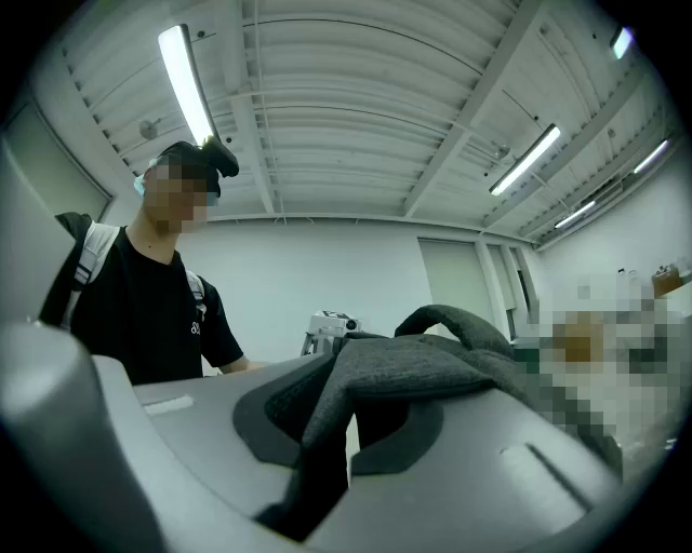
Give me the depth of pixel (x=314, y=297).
Around 1.81 meters.
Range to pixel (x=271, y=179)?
Around 1.80 meters.
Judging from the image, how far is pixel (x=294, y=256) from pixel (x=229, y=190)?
Around 1.37 meters.
